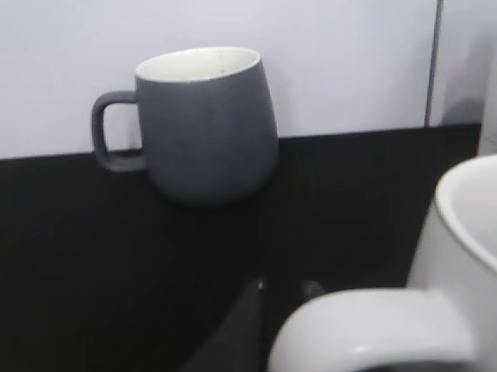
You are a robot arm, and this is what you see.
(1) Does the black mug fit in 30cm of space side to side? Return JSON.
Solution: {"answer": true}
(2) Estimate depth: the black mug. In centimeters, please. Return JSON.
Solution: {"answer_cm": 23.7}
